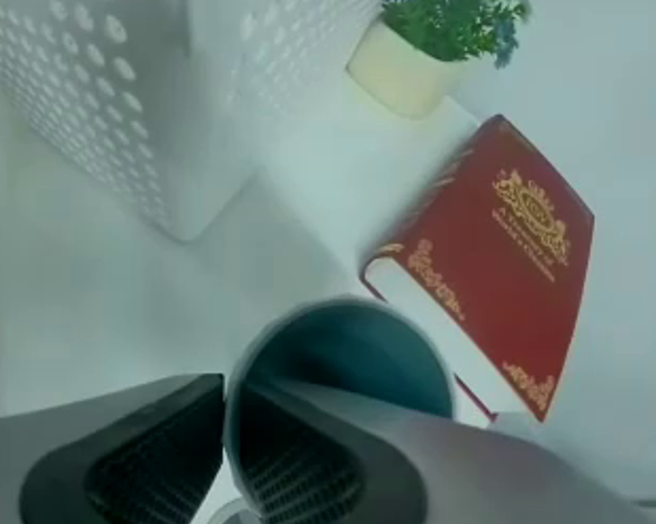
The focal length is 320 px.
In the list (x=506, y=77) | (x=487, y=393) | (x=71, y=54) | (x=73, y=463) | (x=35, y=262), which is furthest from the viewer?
(x=506, y=77)

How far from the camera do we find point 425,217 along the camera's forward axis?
0.795ft

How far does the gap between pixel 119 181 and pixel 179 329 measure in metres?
0.11

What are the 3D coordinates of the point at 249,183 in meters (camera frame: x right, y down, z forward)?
(-0.063, -0.065, 0.252)

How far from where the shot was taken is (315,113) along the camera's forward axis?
31.0 centimetres

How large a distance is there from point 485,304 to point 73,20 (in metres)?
0.28

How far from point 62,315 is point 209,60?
0.19 m

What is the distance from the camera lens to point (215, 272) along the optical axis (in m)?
0.22

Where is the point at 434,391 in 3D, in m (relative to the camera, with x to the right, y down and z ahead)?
(0.045, 0.054, 0.136)

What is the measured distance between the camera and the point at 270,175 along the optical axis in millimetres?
263

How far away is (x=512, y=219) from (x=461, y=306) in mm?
114

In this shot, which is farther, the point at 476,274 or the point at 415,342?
the point at 476,274

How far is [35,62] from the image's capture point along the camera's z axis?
9.4 centimetres

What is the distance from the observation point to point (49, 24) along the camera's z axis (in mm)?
68

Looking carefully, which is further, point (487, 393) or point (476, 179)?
point (476, 179)

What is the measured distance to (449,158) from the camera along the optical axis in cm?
36.6

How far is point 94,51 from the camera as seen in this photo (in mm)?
76

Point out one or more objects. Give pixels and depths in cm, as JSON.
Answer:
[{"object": "cup", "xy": [359, 346], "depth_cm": 14.1}, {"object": "book", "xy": [495, 253], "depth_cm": 25.5}]
